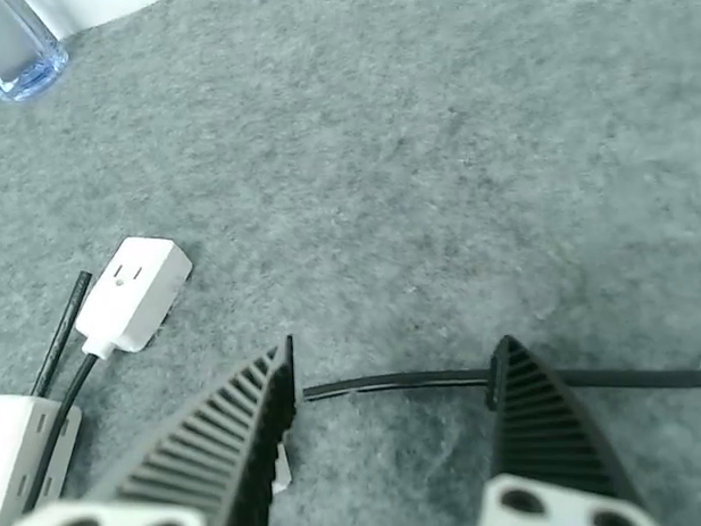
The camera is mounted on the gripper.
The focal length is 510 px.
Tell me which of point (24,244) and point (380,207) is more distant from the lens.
point (24,244)

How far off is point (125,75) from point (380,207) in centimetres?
22

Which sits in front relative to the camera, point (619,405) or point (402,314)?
point (619,405)

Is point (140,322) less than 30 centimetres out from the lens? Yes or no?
yes

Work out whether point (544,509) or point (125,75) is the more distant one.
point (125,75)

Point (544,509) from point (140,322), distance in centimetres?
18

